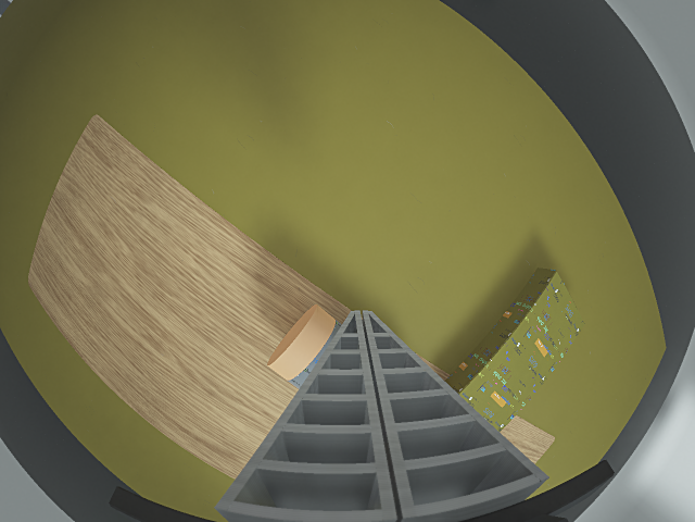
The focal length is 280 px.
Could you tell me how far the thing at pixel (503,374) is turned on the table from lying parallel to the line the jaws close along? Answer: 47°.
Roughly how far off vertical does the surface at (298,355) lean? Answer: 87°.
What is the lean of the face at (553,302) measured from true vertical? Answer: 90°.
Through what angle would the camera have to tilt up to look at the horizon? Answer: 84°.
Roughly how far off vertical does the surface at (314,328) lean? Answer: 46°.
